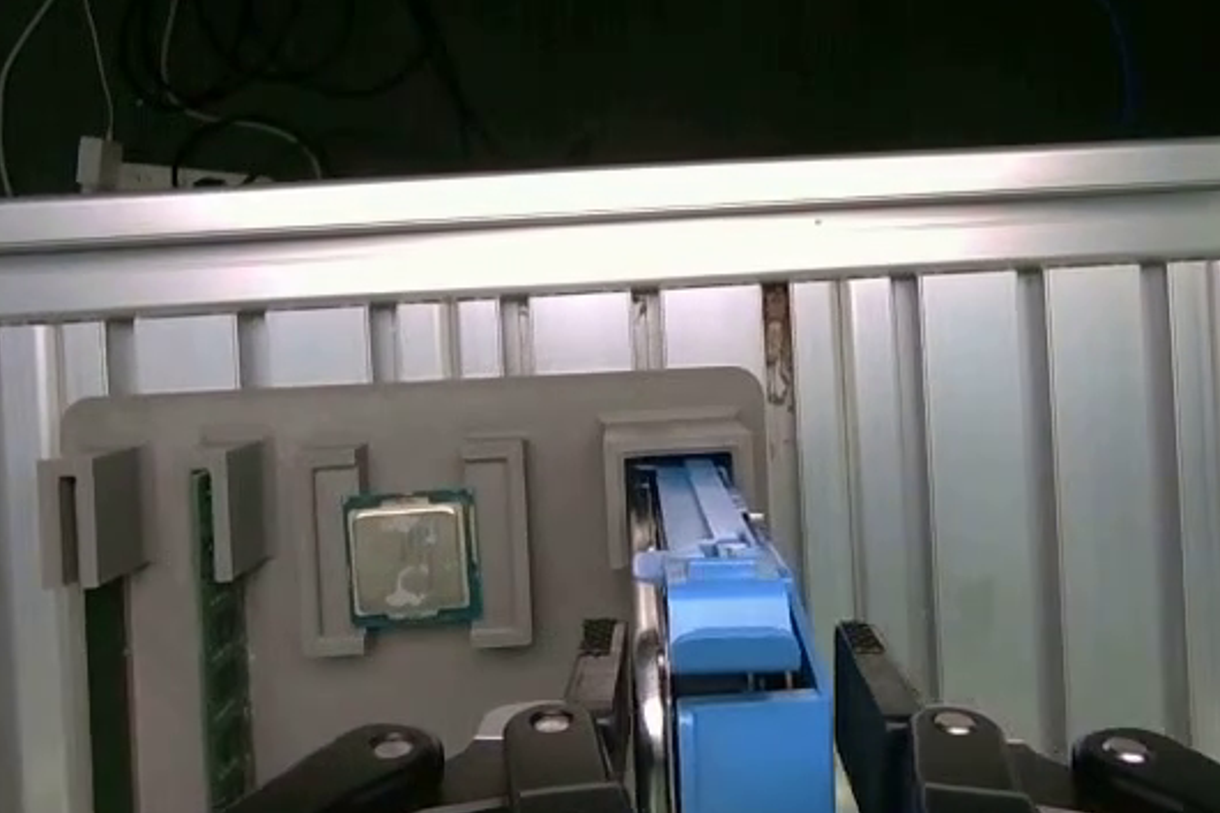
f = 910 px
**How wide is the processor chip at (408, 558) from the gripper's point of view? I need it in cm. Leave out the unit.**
3.6

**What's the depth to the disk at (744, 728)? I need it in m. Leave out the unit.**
0.118

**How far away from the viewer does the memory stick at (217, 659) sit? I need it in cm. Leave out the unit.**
24.5

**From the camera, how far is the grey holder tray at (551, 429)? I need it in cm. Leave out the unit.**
26.9

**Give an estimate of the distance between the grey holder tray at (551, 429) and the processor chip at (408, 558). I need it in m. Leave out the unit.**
0.054

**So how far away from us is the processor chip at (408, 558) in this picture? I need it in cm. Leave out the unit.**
25.5

